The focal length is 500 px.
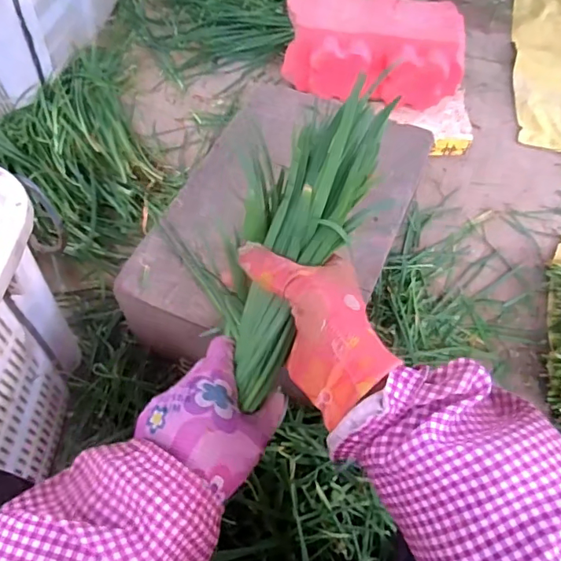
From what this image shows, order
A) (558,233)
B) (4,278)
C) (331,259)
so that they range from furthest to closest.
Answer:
(558,233) → (4,278) → (331,259)

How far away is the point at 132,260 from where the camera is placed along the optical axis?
0.611 metres

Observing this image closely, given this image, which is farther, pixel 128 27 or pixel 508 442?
pixel 128 27

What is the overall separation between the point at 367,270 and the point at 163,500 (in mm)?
408

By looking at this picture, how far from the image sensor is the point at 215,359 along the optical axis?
1.165 ft

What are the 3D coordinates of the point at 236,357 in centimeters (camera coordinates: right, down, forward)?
(-3.2, 5.6, 35.7)

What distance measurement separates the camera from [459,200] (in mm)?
970

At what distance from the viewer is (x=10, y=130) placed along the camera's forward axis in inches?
35.94

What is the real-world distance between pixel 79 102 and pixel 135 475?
0.894 metres

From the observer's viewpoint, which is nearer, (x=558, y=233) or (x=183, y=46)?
(x=558, y=233)

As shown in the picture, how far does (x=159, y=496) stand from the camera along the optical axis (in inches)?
11.08

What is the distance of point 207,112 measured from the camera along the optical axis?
1.076m

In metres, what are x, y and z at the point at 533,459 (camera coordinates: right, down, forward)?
(0.133, 0.095, 0.261)

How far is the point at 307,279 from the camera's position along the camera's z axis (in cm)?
31.8

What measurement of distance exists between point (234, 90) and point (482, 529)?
1040 millimetres

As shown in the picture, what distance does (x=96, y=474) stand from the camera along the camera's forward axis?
304mm

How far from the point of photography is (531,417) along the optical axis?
289mm

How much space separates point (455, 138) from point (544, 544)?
0.884 m

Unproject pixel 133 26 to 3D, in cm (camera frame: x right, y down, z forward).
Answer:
(-36.2, -62.4, 122.2)

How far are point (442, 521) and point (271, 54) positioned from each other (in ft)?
3.599

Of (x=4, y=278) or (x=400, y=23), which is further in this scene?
(x=400, y=23)

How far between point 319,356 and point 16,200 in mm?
346

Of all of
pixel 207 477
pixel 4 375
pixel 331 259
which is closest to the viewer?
pixel 207 477
